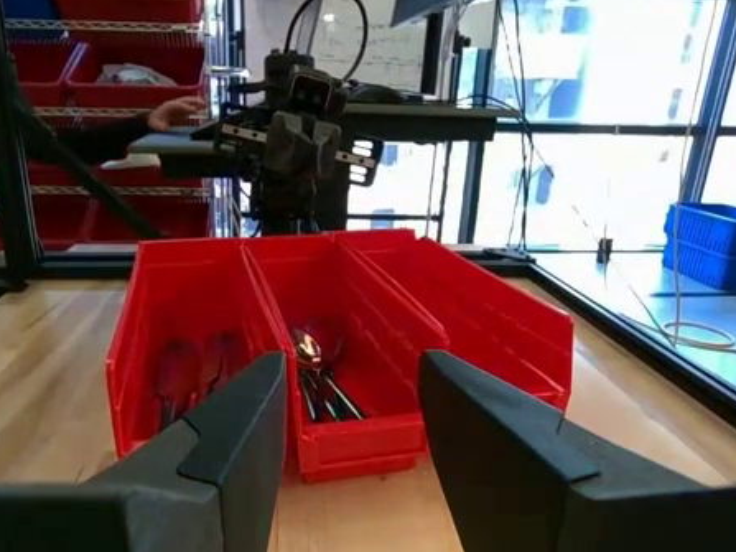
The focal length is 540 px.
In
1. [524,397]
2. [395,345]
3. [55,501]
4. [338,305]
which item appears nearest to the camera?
[55,501]

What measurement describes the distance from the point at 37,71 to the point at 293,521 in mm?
2334

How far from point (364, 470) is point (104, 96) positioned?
6.787 ft

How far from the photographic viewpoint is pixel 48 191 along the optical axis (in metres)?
2.032

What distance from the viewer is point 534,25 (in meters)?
3.237

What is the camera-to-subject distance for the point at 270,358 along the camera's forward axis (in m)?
0.098

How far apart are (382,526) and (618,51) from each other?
3637 millimetres

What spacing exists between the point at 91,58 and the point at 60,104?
0.251 meters

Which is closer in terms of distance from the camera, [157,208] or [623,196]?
[157,208]

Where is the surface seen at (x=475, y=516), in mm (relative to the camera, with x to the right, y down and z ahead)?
(16, 37, 84)

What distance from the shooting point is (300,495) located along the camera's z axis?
33.2 cm

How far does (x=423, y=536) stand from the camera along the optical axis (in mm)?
309

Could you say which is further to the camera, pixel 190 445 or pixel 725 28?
pixel 725 28

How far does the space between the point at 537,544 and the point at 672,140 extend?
3.990 m

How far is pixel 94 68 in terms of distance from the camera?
205.6 centimetres

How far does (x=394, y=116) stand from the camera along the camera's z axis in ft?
3.492

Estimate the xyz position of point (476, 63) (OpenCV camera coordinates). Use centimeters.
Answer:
(59.5, -118.7, 309.8)

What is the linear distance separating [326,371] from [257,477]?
1.323ft

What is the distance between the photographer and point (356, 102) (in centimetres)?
105.6

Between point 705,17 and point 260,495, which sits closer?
point 260,495

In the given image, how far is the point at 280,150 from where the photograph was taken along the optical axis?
0.548 m

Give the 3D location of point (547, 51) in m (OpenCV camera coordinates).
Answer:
(1.038, -1.313, 3.291)

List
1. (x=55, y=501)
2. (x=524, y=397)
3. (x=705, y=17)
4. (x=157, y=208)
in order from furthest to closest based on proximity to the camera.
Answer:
(x=705, y=17) > (x=157, y=208) > (x=524, y=397) > (x=55, y=501)
